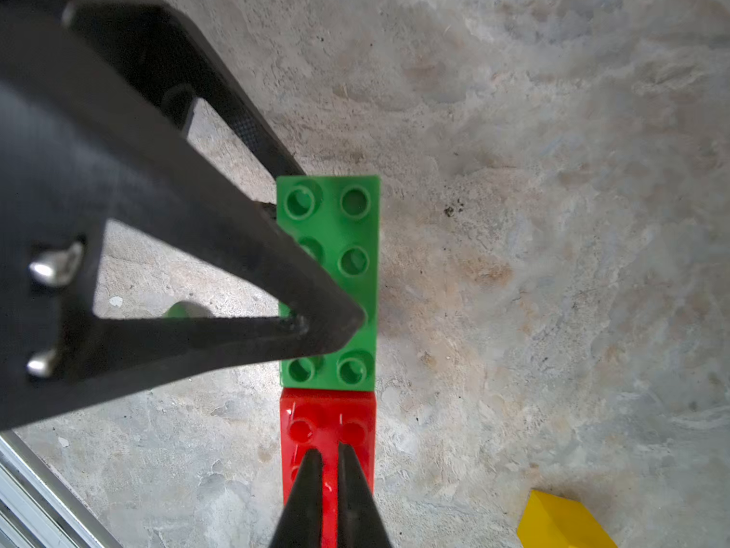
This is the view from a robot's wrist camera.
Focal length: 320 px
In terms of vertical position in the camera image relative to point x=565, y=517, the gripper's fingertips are further up.
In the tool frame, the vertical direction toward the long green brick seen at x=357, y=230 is up.
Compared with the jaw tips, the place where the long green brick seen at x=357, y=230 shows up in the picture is higher.
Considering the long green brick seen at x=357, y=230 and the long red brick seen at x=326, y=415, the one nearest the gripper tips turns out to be the long red brick.
